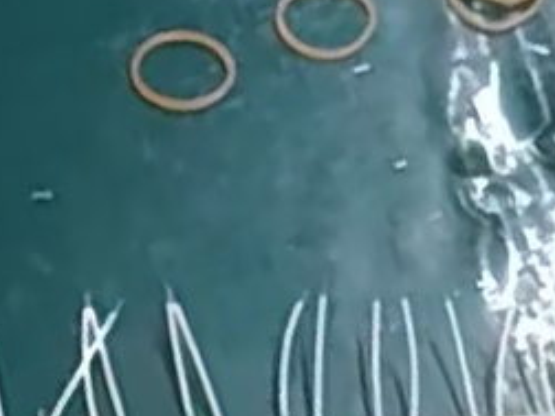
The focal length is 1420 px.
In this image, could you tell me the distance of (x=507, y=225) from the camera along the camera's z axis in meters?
0.383

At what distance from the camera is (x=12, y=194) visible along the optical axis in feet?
1.263

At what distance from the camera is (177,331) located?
1.162 feet

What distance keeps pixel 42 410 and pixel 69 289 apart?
0.035 m

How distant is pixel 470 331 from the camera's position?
1.183 ft

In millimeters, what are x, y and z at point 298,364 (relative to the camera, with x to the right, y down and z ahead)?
(5, 39, 352)

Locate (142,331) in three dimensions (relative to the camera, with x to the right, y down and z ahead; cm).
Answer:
(-3.4, 3.1, 35.7)

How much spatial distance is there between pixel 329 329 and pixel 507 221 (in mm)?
62

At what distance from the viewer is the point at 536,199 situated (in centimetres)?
38.7

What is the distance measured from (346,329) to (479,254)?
4.4 cm

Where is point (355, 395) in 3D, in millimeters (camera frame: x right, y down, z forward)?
(19, 46, 349)

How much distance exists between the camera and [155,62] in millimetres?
412

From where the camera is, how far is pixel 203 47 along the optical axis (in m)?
0.417

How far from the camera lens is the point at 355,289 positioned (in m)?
0.368

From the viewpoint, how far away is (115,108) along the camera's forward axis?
0.401 metres
